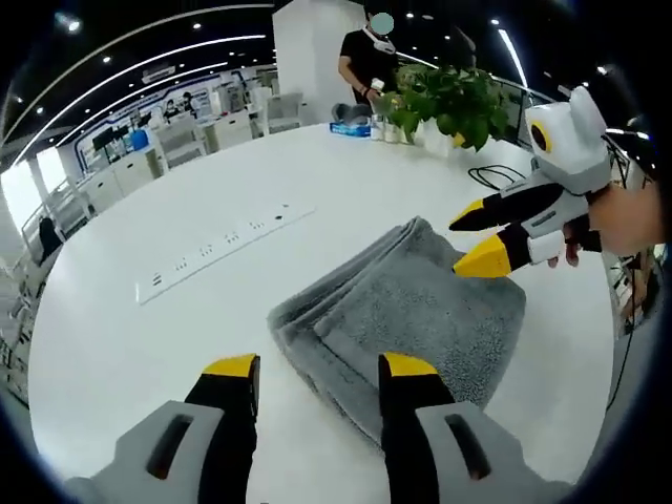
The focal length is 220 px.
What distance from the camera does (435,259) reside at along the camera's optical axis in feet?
0.63

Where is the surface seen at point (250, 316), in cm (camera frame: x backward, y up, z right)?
(-20.2, -5.9, -7.7)

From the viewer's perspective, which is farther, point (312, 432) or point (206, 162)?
point (206, 162)

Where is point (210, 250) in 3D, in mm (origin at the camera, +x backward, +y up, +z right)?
(-278, 8, -164)

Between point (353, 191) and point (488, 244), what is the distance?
26.9 cm

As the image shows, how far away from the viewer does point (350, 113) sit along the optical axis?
2.166ft

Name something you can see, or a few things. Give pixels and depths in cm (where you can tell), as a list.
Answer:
- towel [404, 306]: 16.3 cm
- table [116, 347]

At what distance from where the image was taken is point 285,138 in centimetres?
72.3

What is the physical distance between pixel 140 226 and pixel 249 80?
6.40 meters

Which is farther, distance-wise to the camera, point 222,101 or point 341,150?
point 222,101

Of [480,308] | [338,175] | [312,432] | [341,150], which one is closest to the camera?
[312,432]

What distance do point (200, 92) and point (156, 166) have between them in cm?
416.1

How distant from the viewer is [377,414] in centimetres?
10.9

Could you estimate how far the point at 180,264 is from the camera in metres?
0.26

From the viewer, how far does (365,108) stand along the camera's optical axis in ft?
2.03

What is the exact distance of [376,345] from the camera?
0.14 metres

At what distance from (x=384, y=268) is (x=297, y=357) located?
0.10m

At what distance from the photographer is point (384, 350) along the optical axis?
14.2cm
